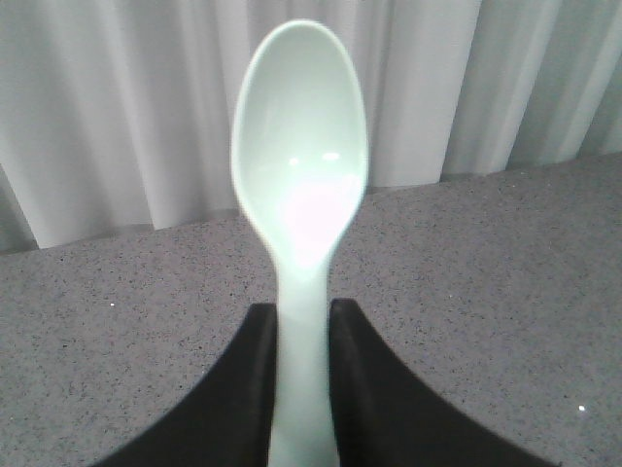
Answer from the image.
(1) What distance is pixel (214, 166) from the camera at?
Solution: Estimated at 27.0 inches.
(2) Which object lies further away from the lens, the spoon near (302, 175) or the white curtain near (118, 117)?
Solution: The white curtain is farther.
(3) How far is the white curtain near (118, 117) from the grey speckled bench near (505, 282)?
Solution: It comes to 20.1 inches.
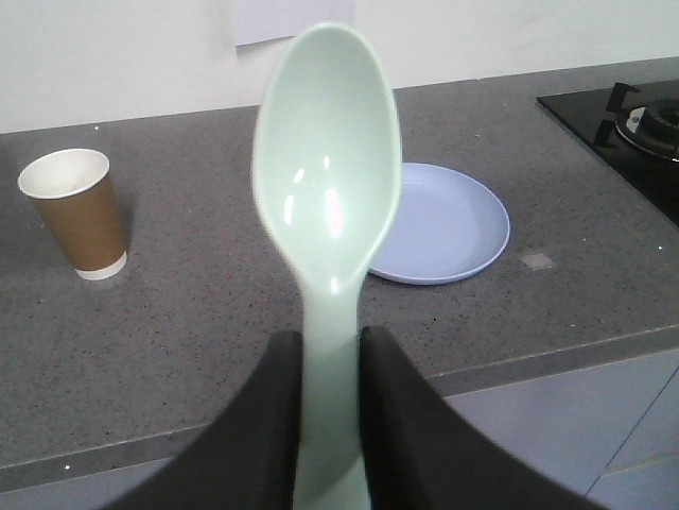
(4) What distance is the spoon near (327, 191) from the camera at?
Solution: Estimated at 5.5 inches.
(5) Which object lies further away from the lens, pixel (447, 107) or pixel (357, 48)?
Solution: Pixel (447, 107) is farther.
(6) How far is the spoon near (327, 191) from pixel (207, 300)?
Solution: It comes to 18.6 inches.
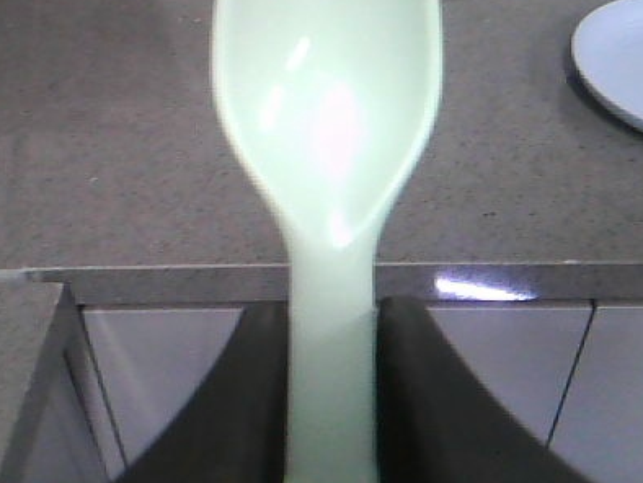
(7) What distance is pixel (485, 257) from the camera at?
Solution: Estimated at 23.7 inches.
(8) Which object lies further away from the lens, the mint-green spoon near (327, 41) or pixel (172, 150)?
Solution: Pixel (172, 150) is farther.
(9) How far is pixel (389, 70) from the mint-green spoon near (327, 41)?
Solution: It comes to 0.5 inches.
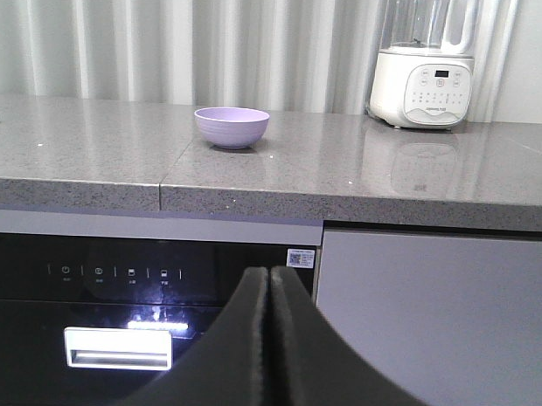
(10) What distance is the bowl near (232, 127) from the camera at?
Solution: Estimated at 28.4 inches.
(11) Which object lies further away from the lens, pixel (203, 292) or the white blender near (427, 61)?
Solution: The white blender near (427, 61) is farther.
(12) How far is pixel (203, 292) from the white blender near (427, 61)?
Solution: It comes to 26.9 inches.
